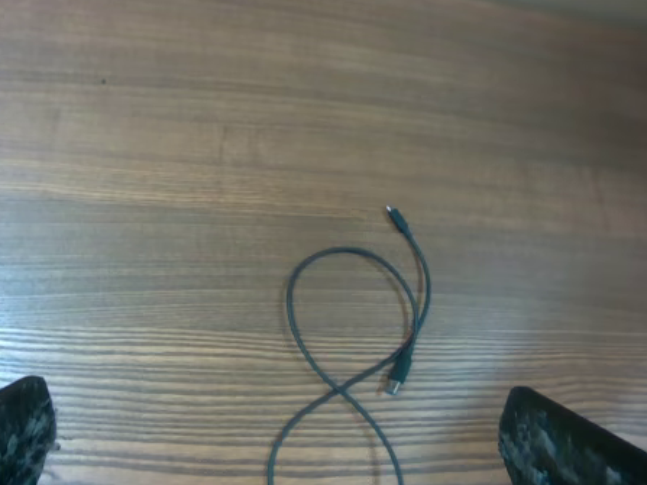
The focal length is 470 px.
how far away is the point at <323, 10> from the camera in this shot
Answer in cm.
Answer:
60.9
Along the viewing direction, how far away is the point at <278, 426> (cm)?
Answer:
39.4
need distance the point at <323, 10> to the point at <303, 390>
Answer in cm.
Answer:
47.4
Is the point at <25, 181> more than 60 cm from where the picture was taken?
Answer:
no
